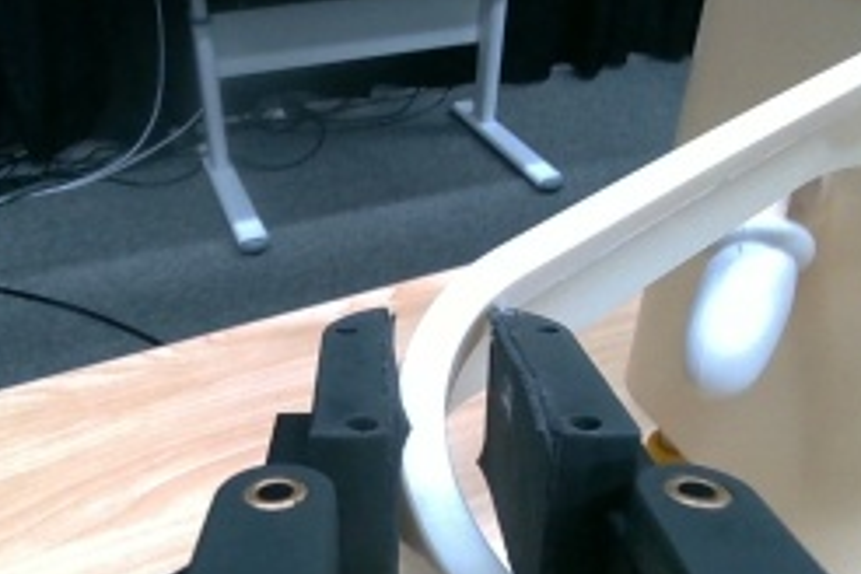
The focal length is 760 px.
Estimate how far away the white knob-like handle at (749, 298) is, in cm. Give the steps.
Physical span ≈ 2.5 cm
Edge pixels: (700, 280), (788, 313)
Apparent span = √((788 − 700)² + (313 − 280)²) = 94 px
Depth = focal length × physical span / apparent span = 760 × 2.5 / 94 = 20.2 cm
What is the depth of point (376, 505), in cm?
7.6
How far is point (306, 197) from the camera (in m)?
1.821
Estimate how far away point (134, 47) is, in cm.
185.1
